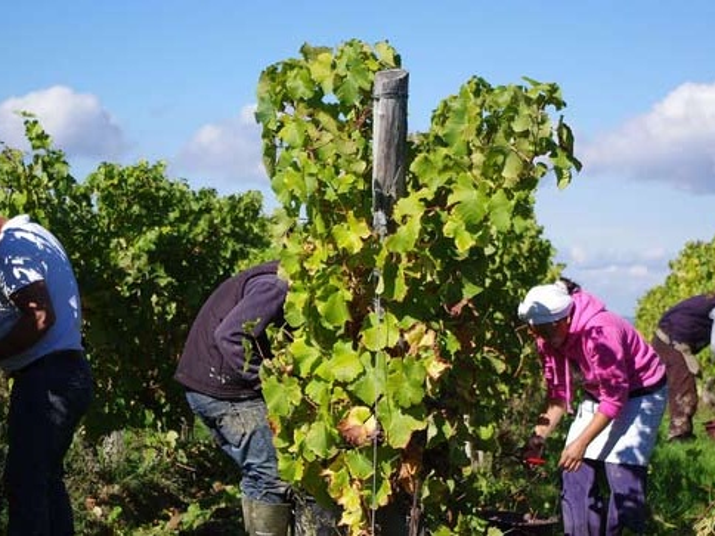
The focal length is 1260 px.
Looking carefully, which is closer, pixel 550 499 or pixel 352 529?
pixel 352 529

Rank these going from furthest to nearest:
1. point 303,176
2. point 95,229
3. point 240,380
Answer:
point 95,229 → point 240,380 → point 303,176

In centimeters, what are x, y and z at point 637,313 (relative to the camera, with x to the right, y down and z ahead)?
(488, 80, 2201)

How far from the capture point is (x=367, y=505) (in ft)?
12.0

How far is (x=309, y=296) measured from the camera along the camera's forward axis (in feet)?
11.9

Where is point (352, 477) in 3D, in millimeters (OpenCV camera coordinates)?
(-15, 612, 3666)

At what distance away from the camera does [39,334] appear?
4.36 meters

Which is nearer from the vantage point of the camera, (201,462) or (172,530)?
(172,530)

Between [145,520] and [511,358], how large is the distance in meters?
3.27

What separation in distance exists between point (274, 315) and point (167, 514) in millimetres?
2905

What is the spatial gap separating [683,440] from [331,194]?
733 cm

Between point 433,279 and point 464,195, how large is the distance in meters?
0.28

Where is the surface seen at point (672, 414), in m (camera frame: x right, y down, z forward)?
(2.59, 1.20, 10.36)

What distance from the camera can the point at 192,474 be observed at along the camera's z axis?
780 centimetres

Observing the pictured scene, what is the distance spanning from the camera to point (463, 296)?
3580 millimetres

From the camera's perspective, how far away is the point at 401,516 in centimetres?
377

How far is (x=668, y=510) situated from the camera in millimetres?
6543

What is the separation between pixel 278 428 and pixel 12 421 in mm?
1181

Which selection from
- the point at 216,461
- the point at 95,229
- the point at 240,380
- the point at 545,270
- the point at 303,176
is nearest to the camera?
the point at 303,176

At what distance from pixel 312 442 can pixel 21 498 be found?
1429 millimetres

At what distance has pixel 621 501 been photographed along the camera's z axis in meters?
5.03

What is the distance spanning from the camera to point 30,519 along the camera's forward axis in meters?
4.49
